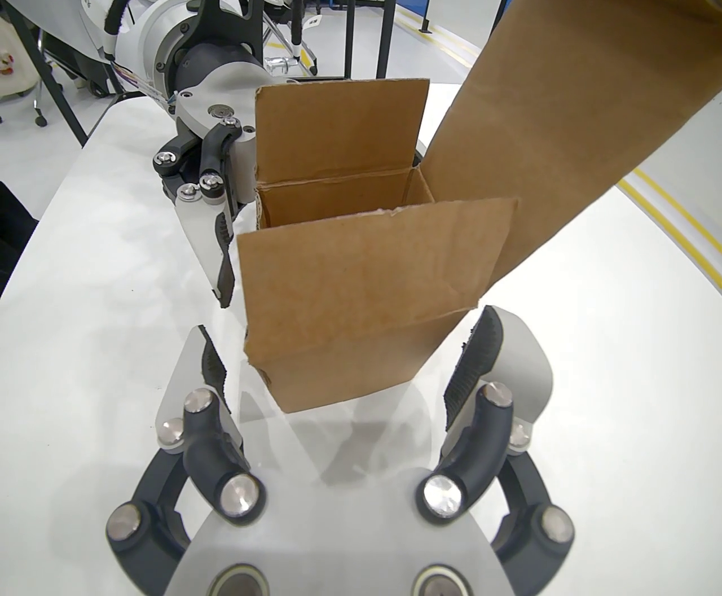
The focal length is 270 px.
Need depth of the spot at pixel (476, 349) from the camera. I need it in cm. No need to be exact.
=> It's about 9 cm away.
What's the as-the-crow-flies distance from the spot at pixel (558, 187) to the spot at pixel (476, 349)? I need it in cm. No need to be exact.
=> Straight line: 6 cm.
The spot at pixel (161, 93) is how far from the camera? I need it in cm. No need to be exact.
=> That's 17 cm.
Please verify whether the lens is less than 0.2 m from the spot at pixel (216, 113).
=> Yes
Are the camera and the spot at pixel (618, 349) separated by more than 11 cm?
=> Yes
